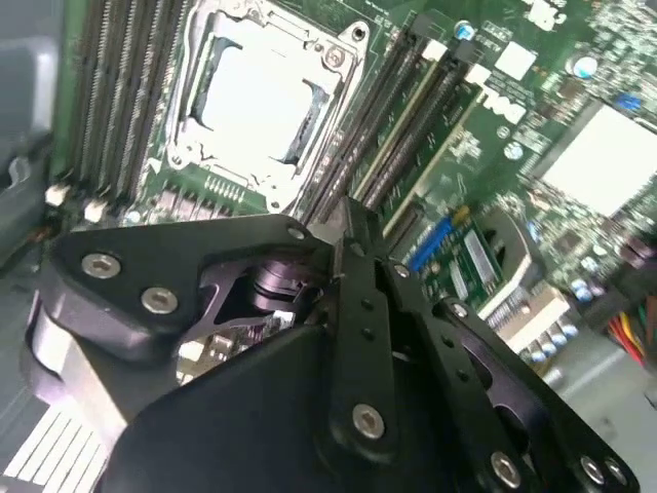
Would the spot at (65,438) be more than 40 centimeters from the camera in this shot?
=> nope
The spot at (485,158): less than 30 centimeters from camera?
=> yep
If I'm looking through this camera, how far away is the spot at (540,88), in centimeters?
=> 18
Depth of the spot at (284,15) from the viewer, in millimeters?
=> 169
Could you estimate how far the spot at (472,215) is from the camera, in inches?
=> 8
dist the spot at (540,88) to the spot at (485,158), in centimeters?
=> 4
